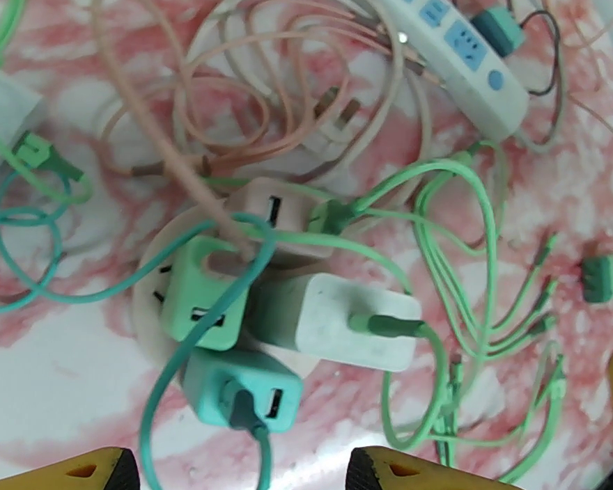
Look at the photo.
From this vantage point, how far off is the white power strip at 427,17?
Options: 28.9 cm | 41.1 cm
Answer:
28.9 cm
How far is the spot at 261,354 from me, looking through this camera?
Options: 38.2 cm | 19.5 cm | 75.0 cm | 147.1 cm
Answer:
19.5 cm
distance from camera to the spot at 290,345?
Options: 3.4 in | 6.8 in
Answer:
6.8 in
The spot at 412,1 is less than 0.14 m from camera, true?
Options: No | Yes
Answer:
No
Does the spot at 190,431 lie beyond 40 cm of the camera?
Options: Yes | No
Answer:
No
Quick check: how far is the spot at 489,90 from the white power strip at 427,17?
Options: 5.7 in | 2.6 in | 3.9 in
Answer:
2.6 in
